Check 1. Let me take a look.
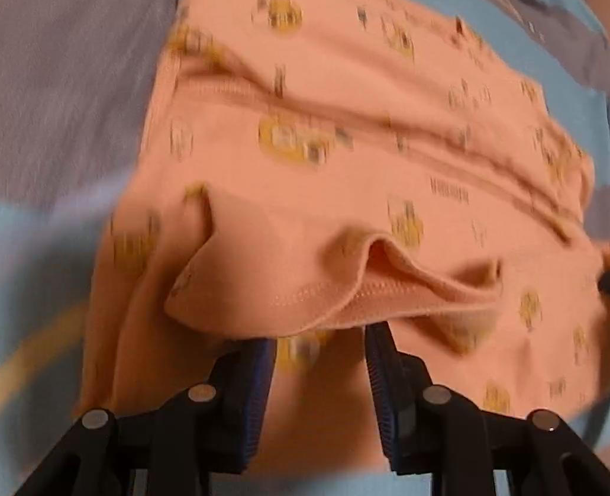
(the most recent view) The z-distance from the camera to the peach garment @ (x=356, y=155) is 17.2 cm.
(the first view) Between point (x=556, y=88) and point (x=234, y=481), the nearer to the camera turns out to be point (x=234, y=481).
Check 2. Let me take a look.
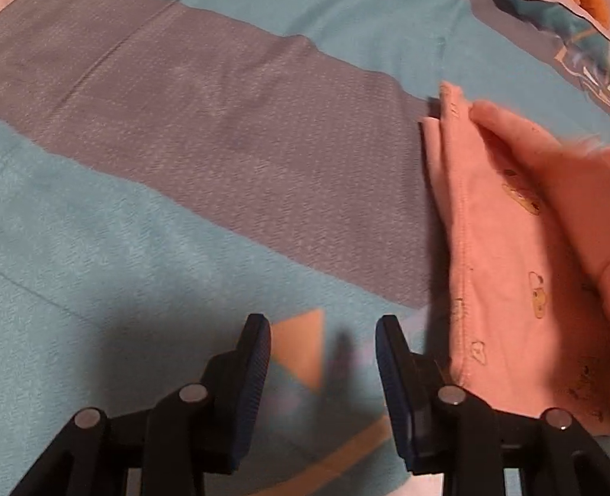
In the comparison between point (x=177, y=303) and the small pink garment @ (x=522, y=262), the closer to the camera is point (x=177, y=303).
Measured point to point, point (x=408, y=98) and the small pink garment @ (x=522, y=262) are 14.3 cm apart.
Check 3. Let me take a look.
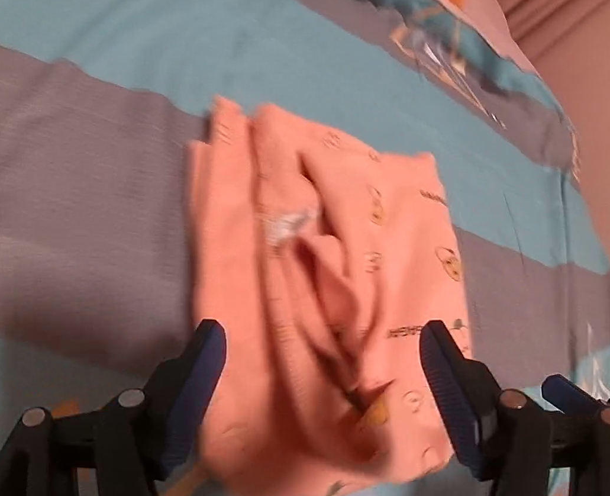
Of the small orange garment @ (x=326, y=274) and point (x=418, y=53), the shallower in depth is the small orange garment @ (x=326, y=274).
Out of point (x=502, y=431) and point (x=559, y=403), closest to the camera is point (x=502, y=431).
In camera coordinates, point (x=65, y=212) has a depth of 15.5 cm.
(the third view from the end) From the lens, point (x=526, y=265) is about 20.1 cm away.
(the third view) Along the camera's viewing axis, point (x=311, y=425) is 14.5 cm out.
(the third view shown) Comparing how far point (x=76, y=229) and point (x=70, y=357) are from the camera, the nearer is point (x=70, y=357).
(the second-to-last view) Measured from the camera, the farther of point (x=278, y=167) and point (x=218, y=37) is point (x=218, y=37).
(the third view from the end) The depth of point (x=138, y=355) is 10.3 cm.
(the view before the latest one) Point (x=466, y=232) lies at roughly 17.2 cm from the camera.
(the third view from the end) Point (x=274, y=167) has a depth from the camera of 14.9 cm.
